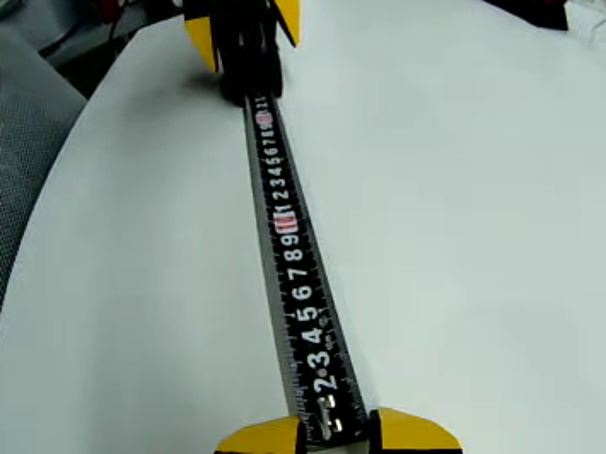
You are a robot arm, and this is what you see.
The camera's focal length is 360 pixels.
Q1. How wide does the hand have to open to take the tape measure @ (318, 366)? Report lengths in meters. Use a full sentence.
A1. A grasp on the tape measure @ (318, 366) requires a jaw opening of about 0.025 m.

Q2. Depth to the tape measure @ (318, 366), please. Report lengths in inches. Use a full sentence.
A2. The tape measure @ (318, 366) has a depth from the camera of 5.1 in.

